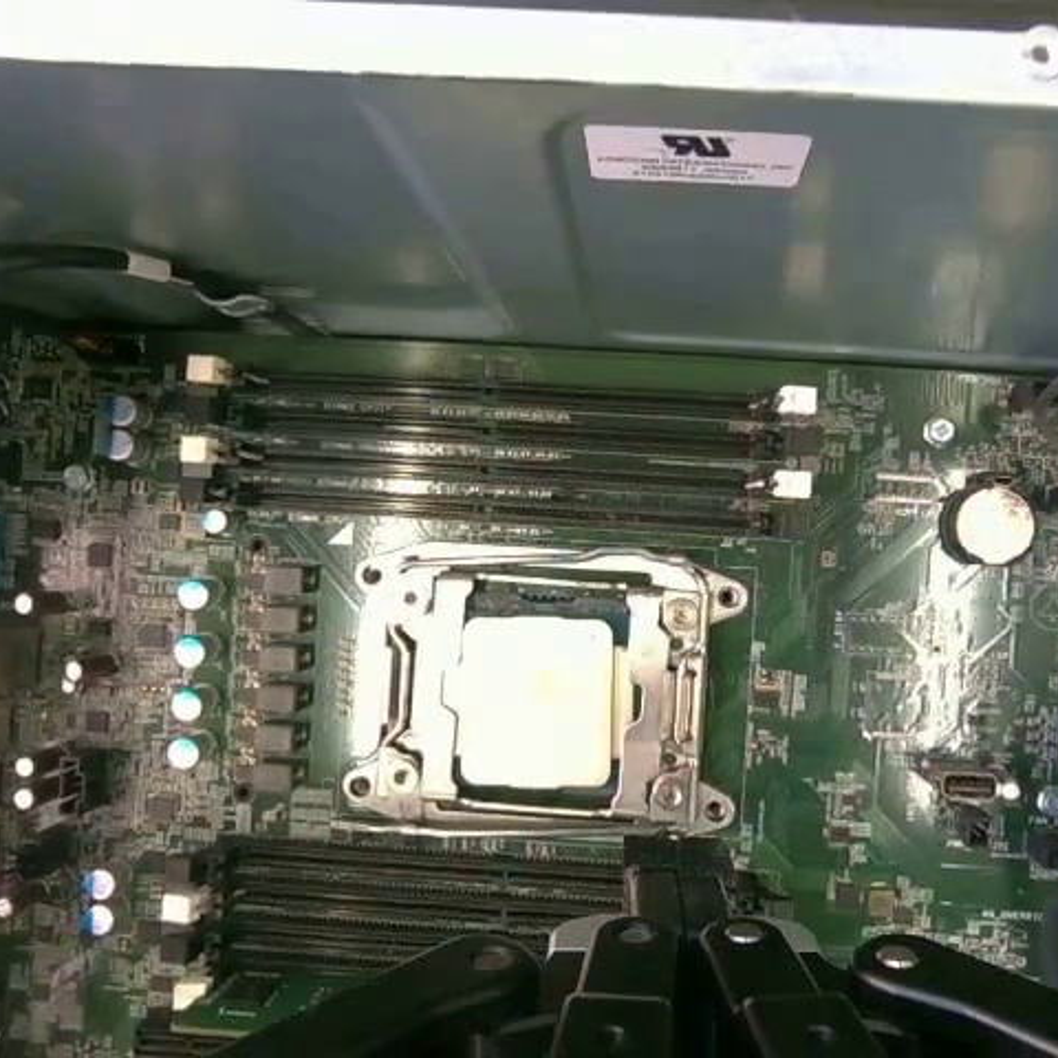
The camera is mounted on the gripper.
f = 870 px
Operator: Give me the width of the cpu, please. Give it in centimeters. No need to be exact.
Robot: I'd put it at 4cm.
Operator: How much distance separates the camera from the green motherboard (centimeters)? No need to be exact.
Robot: It's 23cm away.
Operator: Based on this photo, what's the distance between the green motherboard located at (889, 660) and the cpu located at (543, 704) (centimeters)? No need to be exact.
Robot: ~9cm
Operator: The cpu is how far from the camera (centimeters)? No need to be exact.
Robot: Roughly 22cm from the viewpoint.
